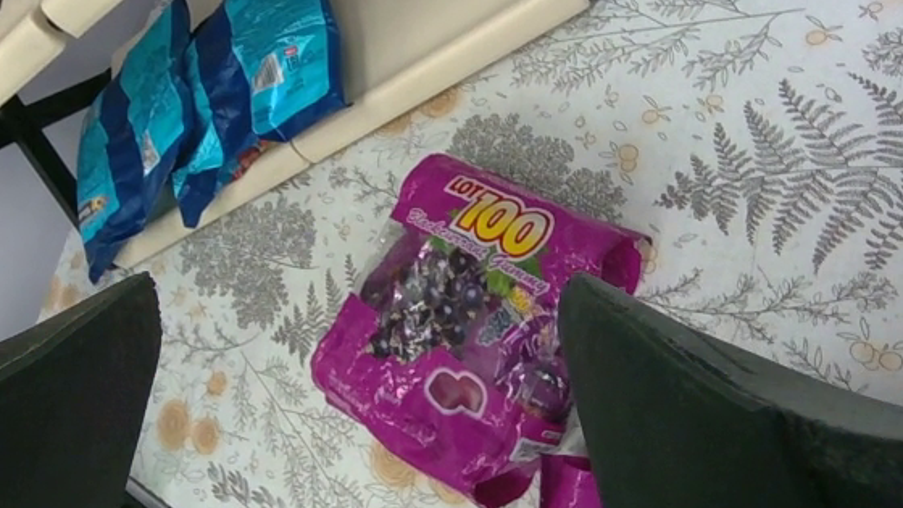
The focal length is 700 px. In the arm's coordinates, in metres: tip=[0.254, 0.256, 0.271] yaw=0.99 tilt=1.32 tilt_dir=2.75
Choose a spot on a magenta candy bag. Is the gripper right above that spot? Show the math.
Magenta candy bag: pixel (574, 507)
Where the gripper would land: (683, 399)
Offset right in the image ≈ -0.039 m
Offset up in the image ≈ -0.048 m
Image right, in the arm's axes = (cos(yaw), sin(yaw)) = (cos(0.99), sin(0.99)) = (0.549, 0.836)
Image up, in the arm's axes = (-sin(yaw), cos(yaw)) = (-0.836, 0.549)
Move = offset right * image right + offset up * image up = -0.039 * (0.549, 0.836) + (-0.048) * (-0.836, 0.549) = (0.019, -0.059) m
Goal = tip + move = (0.254, 0.256) + (0.019, -0.059) = (0.273, 0.197) m
Distance to move = sqrt(0.019^2 + (-0.059)^2) = 0.062 m
Lined up (within 0.02 m)? 0.062 >= 0.02, so no
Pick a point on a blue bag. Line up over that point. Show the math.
Blue bag: pixel (262, 58)
Where the gripper would land: (683, 399)
Offset right in the image ≈ -0.226 m
Offset up in the image ≈ 0.246 m
Image right, in the arm's axes = (cos(yaw), sin(yaw)) = (cos(0.99), sin(0.99)) = (0.549, 0.836)
Image up, in the arm's axes = (-sin(yaw), cos(yaw)) = (-0.836, 0.549)
Move = offset right * image right + offset up * image up = -0.226 * (0.549, 0.836) + 0.246 * (-0.836, 0.549) = (-0.330, -0.054) m
Goal = tip + move = (0.254, 0.256) + (-0.330, -0.054) = (-0.076, 0.202) m
Distance to move = sqrt((-0.330)^2 + (-0.054)^2) = 0.334 m
Already lined up (within 0.02 m)? 0.334 >= 0.02, so no
